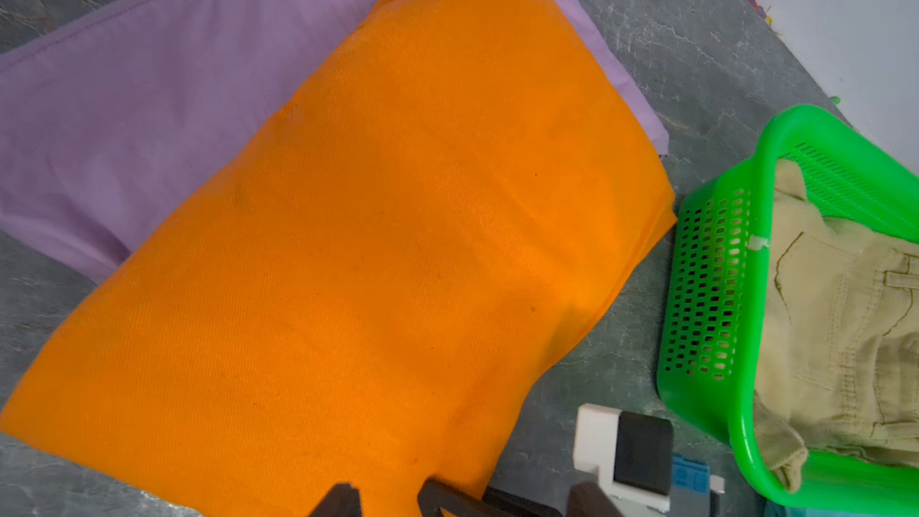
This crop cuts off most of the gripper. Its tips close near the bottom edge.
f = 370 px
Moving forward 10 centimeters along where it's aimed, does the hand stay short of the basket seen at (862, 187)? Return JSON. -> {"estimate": true}
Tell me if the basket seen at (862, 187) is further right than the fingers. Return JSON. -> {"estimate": true}
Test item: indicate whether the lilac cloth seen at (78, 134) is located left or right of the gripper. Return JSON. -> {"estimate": "left"}
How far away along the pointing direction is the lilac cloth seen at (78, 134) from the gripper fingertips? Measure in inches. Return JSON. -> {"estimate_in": 5.7}
